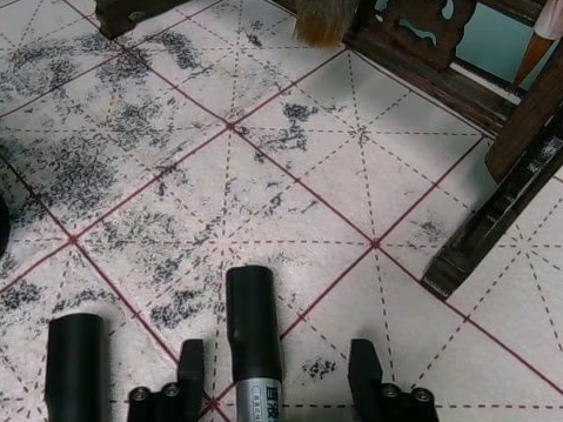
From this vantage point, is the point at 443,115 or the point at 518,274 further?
the point at 443,115

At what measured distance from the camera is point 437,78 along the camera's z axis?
19.5cm

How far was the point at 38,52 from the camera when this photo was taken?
281 millimetres

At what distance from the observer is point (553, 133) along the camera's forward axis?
15.3 centimetres

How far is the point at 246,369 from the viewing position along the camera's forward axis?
0.167m

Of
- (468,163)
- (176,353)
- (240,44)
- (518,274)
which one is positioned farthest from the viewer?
(240,44)

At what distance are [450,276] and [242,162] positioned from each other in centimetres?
11.3

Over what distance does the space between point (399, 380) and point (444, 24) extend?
14.0cm

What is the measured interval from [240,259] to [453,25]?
0.423ft

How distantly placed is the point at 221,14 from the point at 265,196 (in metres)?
0.153

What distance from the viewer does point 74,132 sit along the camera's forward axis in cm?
24.7

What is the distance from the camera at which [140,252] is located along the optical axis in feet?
0.685

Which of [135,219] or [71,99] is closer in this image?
[135,219]

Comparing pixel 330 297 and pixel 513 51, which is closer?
pixel 330 297

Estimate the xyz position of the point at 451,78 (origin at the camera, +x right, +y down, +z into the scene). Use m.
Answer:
(0.070, -0.055, 0.193)

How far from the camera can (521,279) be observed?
20.9 centimetres

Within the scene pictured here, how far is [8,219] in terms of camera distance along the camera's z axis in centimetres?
21.5

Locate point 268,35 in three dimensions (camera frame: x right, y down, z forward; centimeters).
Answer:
(-0.8, -11.3, 29.6)

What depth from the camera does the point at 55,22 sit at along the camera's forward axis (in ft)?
0.977

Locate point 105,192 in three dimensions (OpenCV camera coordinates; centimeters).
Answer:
(-8.8, -0.9, 22.5)

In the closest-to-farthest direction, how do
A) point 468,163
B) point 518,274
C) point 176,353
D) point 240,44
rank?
point 176,353 < point 518,274 < point 468,163 < point 240,44

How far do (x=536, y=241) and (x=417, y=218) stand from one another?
0.182 ft
